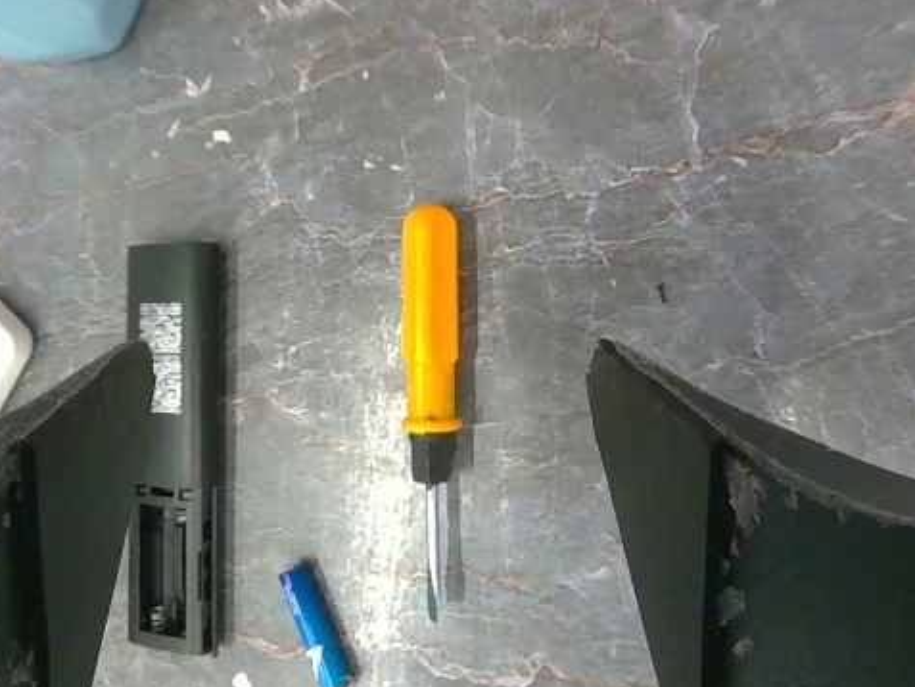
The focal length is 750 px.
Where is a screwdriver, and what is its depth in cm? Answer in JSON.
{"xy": [430, 229], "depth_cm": 24.1}
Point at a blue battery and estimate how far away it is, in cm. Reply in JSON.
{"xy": [319, 636], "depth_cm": 25.1}
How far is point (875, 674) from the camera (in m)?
0.063
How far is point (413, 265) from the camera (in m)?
0.241
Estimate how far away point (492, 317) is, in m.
0.245
